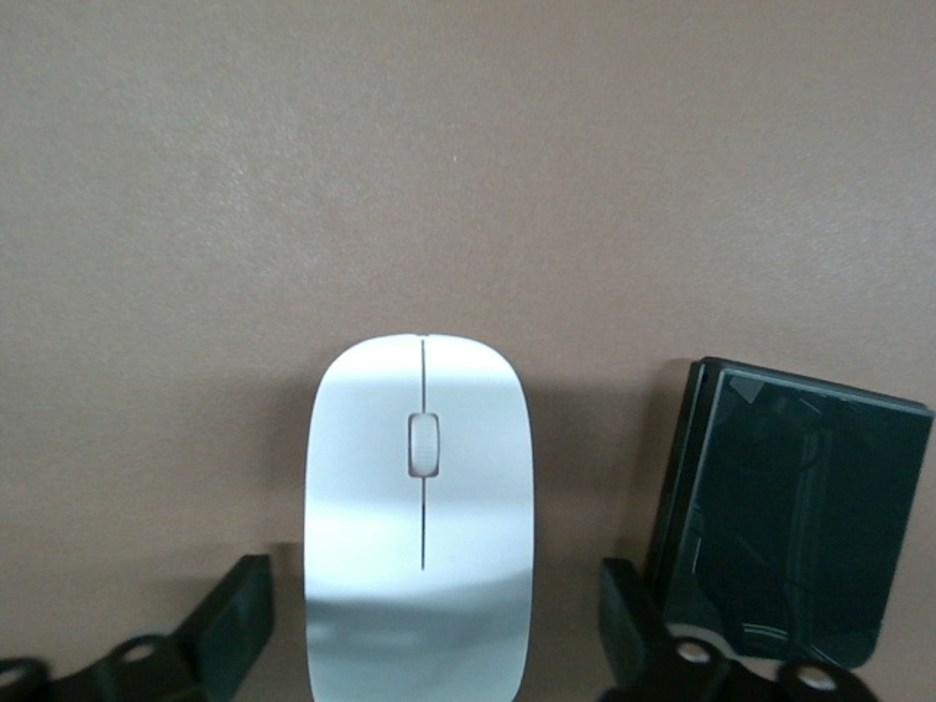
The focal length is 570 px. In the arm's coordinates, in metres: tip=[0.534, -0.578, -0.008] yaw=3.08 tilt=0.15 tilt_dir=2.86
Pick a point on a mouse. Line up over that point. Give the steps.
Mouse: pixel (420, 512)
Going straight down, the gripper lands at: (437, 571)
Gap right in the picture ≈ -0.005 m
Gap up in the picture ≈ 0.026 m
Picture right, in the arm's axes = (cos(yaw), sin(yaw)) = (cos(3.08), sin(3.08)) = (-0.998, 0.062)
Picture up, in the arm's axes = (-sin(yaw), cos(yaw)) = (-0.062, -0.998)
Move = gap right · picture right + gap up · picture up = -0.005 · (-0.998, 0.062) + 0.026 · (-0.062, -0.998) = (0.003, -0.026) m
Goal = tip + move = (0.534, -0.578) + (0.003, -0.026) = (0.537, -0.604) m
Length of the move = √(0.003² + (-0.026)²) = 0.026 m
Lined up to begin with (within 0.02 m)? 0.026 ≥ 0.02, so no
